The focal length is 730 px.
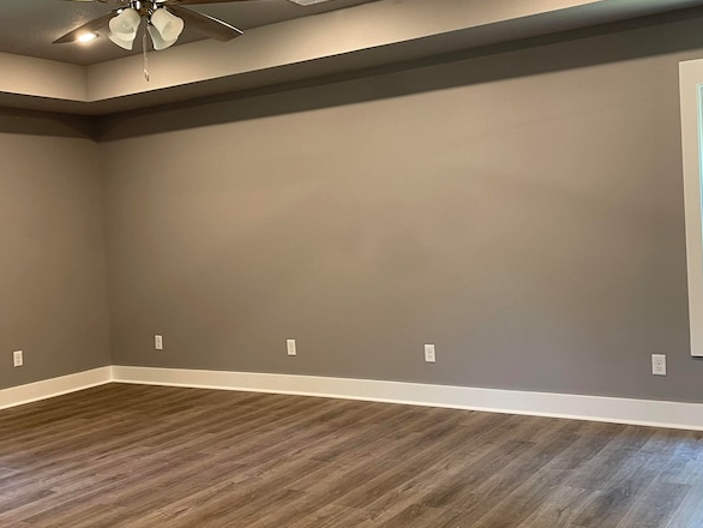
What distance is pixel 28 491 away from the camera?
3795mm

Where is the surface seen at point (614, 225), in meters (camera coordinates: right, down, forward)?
(1.60, -0.24, 4.46)

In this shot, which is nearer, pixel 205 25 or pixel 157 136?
pixel 205 25

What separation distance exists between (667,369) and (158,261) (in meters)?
4.18

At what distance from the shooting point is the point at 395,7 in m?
4.54

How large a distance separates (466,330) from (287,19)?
96.1 inches

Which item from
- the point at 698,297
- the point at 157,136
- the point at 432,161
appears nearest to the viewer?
the point at 698,297

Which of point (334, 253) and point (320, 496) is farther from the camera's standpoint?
point (334, 253)

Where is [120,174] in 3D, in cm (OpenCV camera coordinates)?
(-210, -81, 660)

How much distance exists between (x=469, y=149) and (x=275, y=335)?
2.15 m

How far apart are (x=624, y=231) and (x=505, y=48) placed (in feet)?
4.60

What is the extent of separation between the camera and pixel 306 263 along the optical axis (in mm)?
5655

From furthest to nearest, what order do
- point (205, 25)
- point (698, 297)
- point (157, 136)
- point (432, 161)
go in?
point (157, 136)
point (432, 161)
point (698, 297)
point (205, 25)

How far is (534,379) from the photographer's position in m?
4.78

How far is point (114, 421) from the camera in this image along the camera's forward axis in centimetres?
517

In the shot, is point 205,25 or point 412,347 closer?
point 205,25

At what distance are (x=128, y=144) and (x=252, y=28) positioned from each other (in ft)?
6.63

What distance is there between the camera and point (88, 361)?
6.56 metres

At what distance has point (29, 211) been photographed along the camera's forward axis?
608cm

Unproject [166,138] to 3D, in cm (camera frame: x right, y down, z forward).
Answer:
(-161, -109, 631)

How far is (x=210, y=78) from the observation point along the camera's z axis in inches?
211

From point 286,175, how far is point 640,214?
2625 mm

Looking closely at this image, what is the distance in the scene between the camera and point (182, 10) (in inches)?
123
